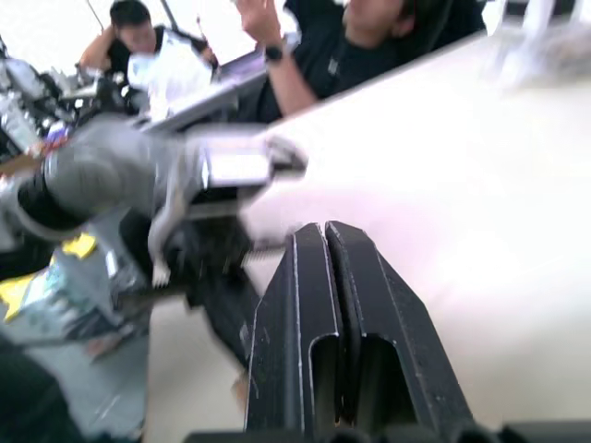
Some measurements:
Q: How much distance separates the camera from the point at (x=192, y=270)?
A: Around 21.2 cm
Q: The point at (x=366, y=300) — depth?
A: Around 6.4 cm
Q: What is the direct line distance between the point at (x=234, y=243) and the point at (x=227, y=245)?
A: Around 0.4 cm
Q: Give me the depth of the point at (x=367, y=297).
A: Around 6.5 cm
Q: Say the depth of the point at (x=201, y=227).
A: Around 20.9 cm
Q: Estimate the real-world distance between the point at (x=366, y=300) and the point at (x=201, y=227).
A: Around 15.9 cm
